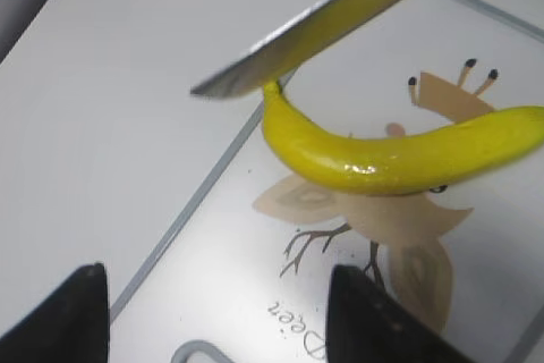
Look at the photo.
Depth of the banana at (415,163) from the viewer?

Estimated at 33.6 centimetres.

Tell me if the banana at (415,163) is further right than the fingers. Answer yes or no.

yes

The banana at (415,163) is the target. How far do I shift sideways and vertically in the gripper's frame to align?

You'd move 12.4 centimetres to the right and 4.9 centimetres down.

